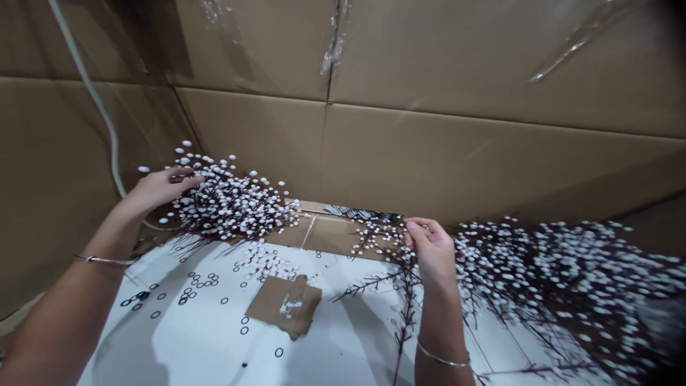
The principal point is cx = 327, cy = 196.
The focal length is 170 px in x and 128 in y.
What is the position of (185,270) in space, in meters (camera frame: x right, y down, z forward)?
(-0.345, 0.239, 0.410)

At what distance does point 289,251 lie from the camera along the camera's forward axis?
47.7cm

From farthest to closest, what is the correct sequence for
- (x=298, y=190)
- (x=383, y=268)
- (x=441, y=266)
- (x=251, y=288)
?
(x=298, y=190), (x=383, y=268), (x=251, y=288), (x=441, y=266)

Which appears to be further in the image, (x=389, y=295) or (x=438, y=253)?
(x=389, y=295)

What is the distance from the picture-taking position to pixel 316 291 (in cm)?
37.2

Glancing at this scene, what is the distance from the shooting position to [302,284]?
385 millimetres

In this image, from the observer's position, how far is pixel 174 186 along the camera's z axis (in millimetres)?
291

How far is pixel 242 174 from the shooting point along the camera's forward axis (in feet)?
1.71

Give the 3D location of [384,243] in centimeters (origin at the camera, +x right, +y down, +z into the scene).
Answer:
(17.3, 19.0, 51.9)

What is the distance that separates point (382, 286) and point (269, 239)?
0.34 m

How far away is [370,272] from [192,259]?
1.522 feet

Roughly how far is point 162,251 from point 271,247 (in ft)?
0.92

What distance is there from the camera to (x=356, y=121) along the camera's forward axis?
14.37 inches

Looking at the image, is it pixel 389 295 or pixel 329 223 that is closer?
pixel 389 295

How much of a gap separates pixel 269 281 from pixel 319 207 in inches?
14.30

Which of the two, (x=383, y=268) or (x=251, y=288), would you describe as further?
(x=383, y=268)

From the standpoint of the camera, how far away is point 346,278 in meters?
0.42

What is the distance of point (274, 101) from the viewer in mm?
359

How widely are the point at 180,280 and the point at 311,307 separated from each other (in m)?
0.31

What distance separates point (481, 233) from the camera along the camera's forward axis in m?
0.48

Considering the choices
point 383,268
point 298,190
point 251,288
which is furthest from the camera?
point 298,190

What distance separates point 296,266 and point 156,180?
379 mm

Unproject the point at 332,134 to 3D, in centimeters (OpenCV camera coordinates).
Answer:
(1.1, -19.2, 39.4)
